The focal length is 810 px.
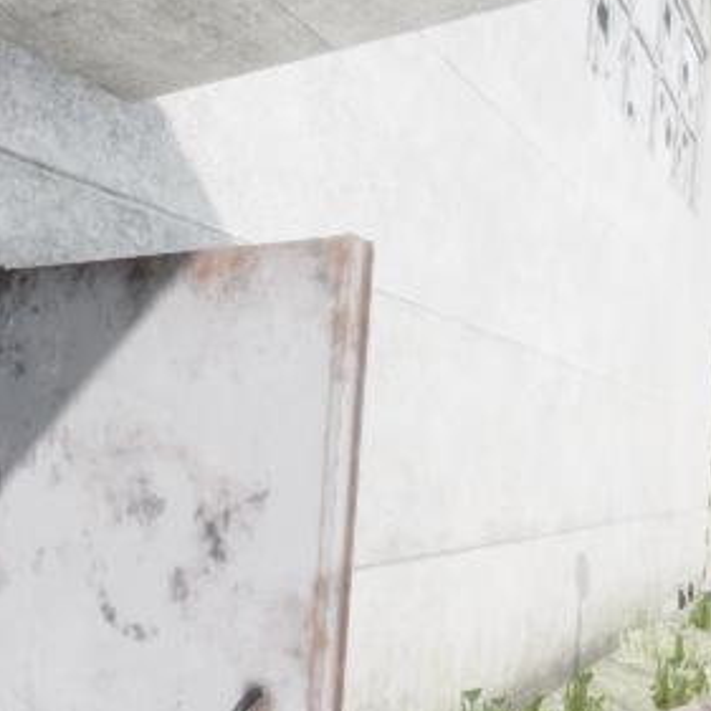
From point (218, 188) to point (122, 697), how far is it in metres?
1.85

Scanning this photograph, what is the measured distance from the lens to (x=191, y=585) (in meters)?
1.65

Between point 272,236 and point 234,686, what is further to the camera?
point 272,236

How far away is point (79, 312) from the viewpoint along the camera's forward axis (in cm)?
194

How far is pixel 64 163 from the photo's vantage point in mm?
2411

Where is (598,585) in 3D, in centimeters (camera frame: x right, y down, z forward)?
(220, 213, 730)

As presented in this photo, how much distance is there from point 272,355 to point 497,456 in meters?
3.83

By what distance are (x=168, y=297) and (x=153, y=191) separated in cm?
104

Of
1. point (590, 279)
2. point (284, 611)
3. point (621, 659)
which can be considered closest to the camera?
point (284, 611)

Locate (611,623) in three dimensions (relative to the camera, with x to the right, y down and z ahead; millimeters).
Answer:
(2460, 2632, 7716)

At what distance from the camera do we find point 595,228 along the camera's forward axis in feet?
22.7

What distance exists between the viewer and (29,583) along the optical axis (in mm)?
1928

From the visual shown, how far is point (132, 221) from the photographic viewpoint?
2.63 m

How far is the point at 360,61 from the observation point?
3806 millimetres

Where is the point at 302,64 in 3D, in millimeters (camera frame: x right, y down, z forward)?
(-226, -1152, 3427)

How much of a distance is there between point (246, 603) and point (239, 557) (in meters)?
0.09

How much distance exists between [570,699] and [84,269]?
183 inches

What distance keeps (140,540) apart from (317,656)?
0.52 m

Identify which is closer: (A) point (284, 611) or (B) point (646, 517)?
(A) point (284, 611)

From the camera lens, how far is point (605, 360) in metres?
7.30

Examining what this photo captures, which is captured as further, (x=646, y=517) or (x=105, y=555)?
(x=646, y=517)

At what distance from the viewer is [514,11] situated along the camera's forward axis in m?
5.35

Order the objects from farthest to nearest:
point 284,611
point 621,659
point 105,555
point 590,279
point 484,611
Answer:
point 621,659 → point 590,279 → point 484,611 → point 105,555 → point 284,611
